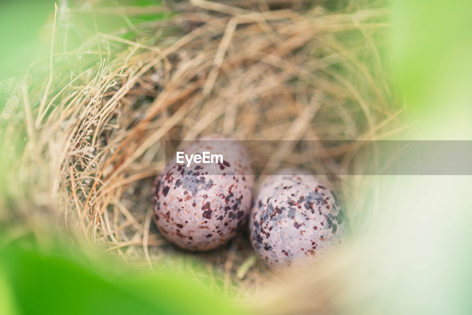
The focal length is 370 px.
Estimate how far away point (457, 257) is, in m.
0.033
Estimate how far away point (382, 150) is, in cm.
6.6
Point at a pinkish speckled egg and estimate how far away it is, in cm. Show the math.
Pixel: (205, 195)
Endpoints: (173, 243), (239, 143)
Size in the image = √((239 - 173)² + (243 - 143)²) = 120 px
True size ≈ 2.0 cm
Distance from the camera = focal length · true size / size in the image = 370 · 2.0 / 120 = 6.2 cm
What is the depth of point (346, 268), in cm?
5.2
